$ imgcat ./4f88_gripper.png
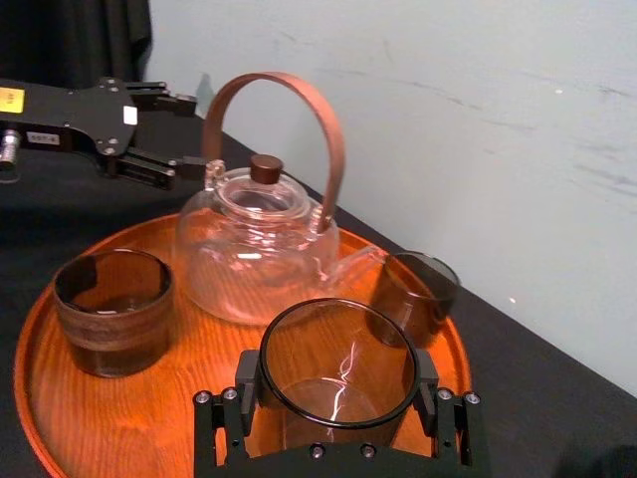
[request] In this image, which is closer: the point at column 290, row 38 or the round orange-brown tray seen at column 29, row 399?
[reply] the round orange-brown tray seen at column 29, row 399
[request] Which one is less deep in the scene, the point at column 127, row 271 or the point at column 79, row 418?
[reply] the point at column 79, row 418
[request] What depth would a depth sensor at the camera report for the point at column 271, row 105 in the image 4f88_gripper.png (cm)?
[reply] about 62.8 cm
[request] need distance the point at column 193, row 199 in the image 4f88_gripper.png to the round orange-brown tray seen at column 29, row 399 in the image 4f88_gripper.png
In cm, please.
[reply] about 17.6 cm
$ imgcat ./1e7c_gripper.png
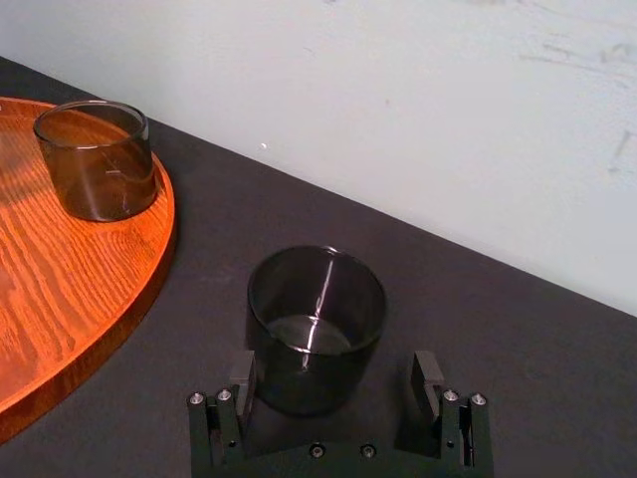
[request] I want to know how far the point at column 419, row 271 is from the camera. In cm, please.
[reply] about 29.4 cm
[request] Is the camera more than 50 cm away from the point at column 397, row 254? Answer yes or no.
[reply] no
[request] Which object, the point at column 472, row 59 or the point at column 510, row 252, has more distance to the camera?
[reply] the point at column 510, row 252
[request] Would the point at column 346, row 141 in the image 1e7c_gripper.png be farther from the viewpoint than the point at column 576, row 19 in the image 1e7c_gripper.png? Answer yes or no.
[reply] yes
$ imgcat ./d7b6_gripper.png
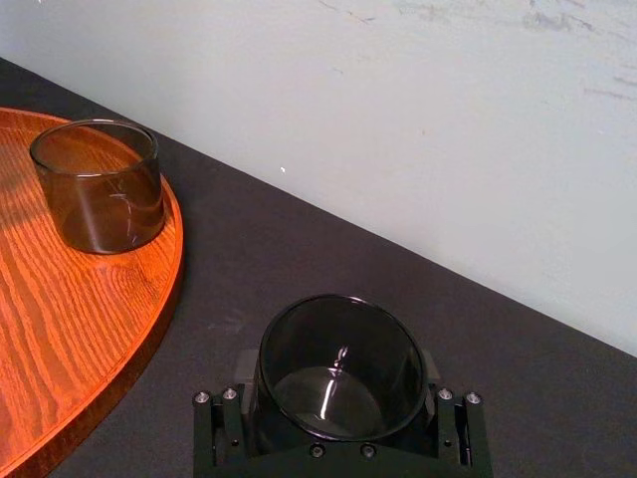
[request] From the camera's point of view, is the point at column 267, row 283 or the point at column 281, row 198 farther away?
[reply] the point at column 281, row 198
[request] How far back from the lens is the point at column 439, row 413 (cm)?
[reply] about 14.7 cm
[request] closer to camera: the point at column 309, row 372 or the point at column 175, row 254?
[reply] the point at column 309, row 372
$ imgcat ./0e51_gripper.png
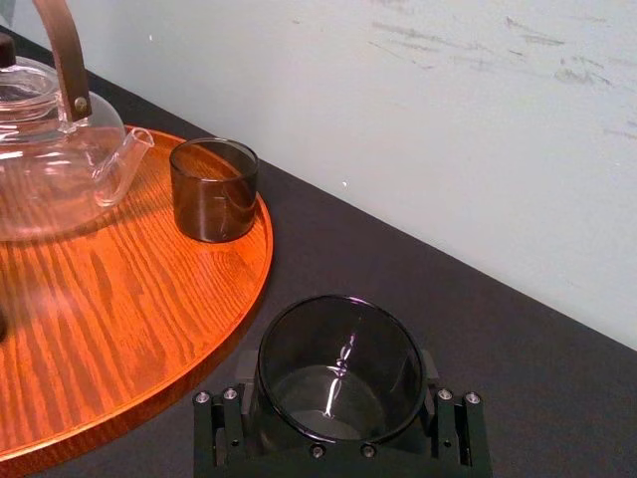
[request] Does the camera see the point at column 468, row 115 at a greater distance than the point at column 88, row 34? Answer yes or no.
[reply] no
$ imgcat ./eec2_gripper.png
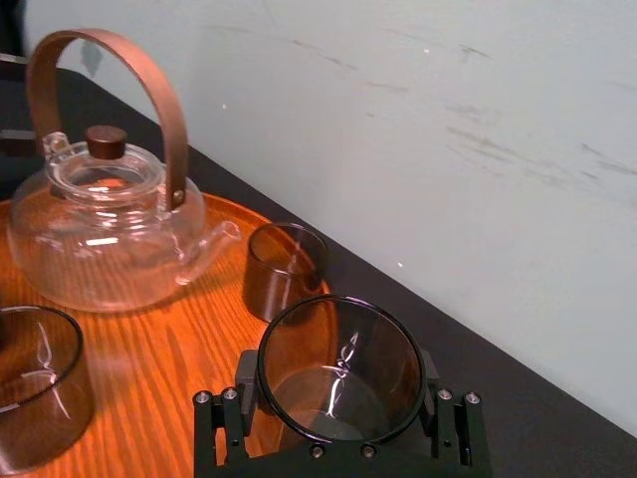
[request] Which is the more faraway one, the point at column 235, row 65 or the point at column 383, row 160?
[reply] the point at column 235, row 65
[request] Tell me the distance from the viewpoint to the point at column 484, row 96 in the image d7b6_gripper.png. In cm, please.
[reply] about 23.9 cm
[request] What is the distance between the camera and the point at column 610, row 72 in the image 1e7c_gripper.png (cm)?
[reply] about 22.9 cm
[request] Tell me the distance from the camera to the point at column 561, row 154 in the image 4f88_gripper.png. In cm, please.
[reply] about 34.9 cm
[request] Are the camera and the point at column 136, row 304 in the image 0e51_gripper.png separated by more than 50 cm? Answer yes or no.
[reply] no
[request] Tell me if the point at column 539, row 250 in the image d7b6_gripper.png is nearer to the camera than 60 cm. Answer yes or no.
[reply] yes
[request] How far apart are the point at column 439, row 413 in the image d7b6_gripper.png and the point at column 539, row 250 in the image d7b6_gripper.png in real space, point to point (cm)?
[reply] about 17.3 cm
